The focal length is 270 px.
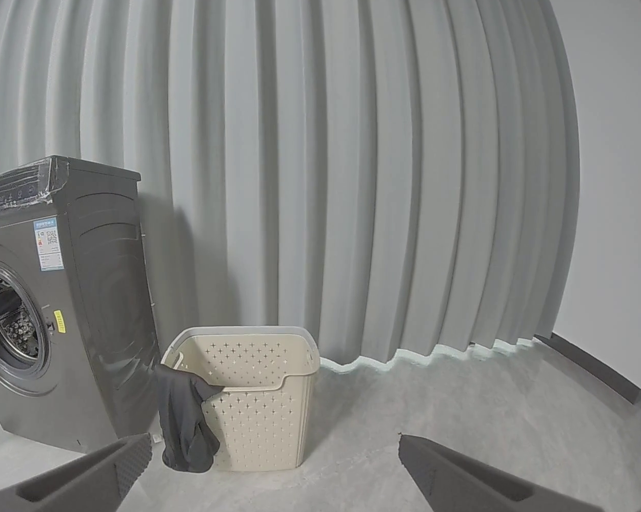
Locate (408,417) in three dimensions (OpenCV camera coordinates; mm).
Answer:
(345, 571, 859)

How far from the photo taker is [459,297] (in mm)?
1255

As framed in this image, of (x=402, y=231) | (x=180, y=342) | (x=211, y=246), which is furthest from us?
(x=402, y=231)

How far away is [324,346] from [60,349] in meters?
1.005

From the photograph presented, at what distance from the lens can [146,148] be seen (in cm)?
84.1

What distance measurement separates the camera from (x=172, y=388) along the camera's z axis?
1.507ft

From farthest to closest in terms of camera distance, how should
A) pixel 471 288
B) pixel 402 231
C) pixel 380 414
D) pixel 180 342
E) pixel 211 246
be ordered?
pixel 471 288 → pixel 402 231 → pixel 211 246 → pixel 380 414 → pixel 180 342

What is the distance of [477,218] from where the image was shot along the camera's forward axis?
116.4cm

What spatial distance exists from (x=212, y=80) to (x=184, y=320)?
0.989m

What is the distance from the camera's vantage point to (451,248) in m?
1.156

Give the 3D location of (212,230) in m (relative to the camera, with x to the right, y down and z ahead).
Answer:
(-0.408, -0.109, 0.976)

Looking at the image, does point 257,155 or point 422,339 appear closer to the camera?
point 257,155

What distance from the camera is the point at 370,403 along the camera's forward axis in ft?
3.045

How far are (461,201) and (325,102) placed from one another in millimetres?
694

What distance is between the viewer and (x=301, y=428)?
56.9 cm

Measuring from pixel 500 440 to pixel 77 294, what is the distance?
1343 mm

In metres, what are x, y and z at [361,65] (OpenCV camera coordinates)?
(0.180, -0.733, 0.945)

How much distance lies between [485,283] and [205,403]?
4.427 ft

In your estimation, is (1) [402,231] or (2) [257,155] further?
(1) [402,231]

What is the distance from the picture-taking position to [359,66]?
0.942 metres

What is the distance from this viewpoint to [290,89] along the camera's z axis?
92.5 centimetres

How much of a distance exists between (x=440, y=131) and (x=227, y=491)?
147.1 centimetres
